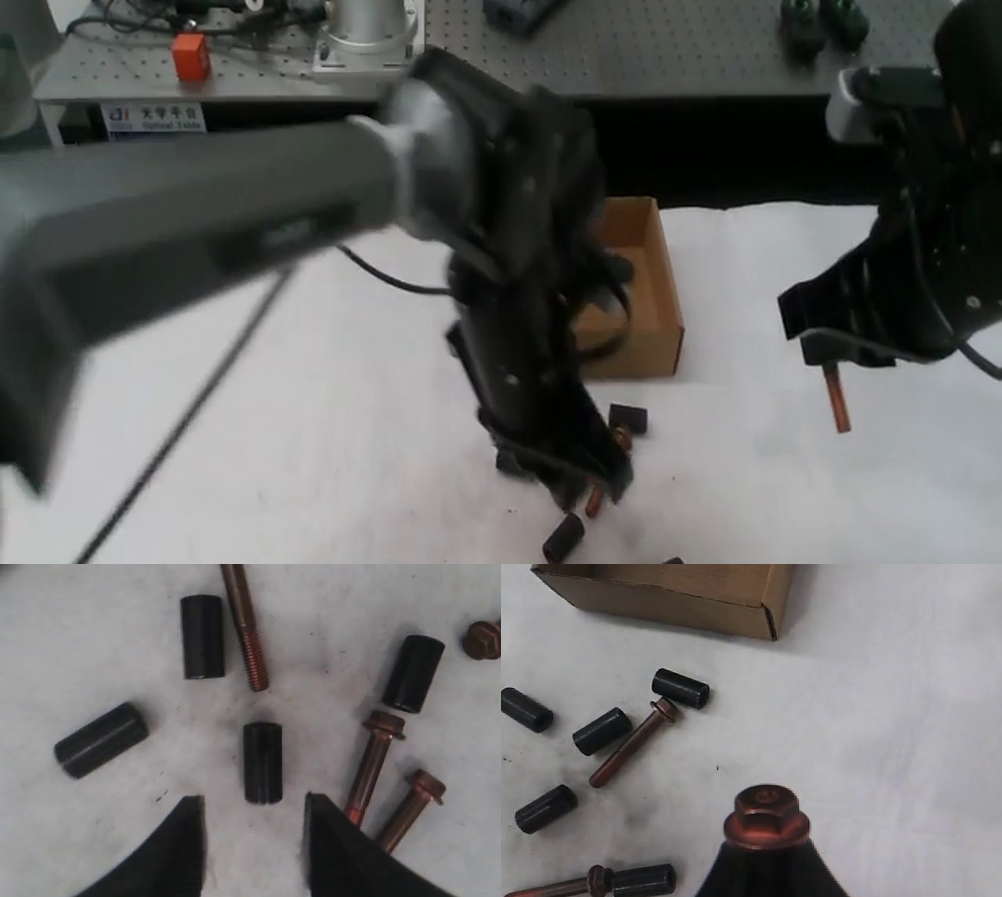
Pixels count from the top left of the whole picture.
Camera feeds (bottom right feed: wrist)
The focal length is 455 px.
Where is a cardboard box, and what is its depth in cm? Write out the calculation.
Location: (649, 591)
Opposite edges: (548, 586), (790, 586)
Apparent span = 790 - 548 = 242 px
True span ~ 14.9 cm
Depth = focal length * true span / apparent span = 455 * 14.9 / 242 = 28.0 cm
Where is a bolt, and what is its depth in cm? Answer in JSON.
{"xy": [767, 813], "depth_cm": 9.9}
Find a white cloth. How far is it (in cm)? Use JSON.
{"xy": [926, 718], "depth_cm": 27.8}
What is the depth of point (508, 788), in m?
0.301
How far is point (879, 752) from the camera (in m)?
0.278
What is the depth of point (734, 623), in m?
0.279
